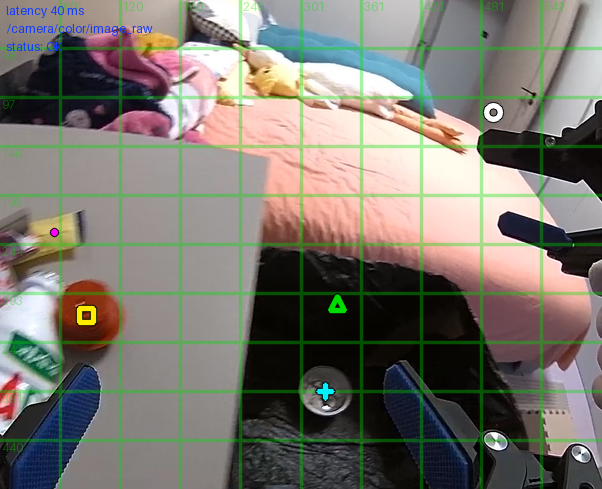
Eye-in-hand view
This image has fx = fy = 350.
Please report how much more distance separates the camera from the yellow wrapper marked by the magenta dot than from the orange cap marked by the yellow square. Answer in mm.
About 53 mm.
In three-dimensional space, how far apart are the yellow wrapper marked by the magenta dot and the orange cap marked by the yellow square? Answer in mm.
101 mm
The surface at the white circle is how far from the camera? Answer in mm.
I'd say 2636 mm.
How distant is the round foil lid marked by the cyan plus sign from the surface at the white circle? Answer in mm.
Just about 3073 mm.
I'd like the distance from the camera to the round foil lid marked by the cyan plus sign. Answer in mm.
Its depth is about 508 mm.
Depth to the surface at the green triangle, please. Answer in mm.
Estimated at 482 mm.
